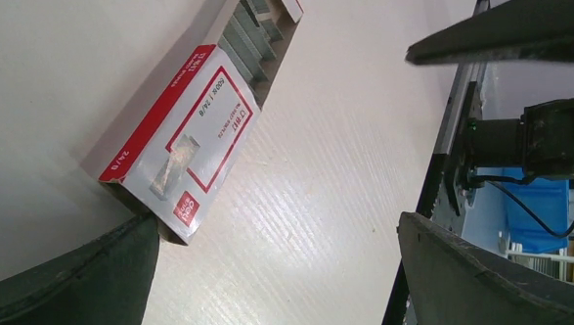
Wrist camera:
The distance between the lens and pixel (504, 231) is 89.3 cm.
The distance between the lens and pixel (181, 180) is 15.0 cm.
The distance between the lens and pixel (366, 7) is 31.2 cm.
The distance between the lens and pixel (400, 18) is 37.3 cm.
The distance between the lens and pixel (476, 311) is 8.9 cm.
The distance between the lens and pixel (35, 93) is 12.1 cm.
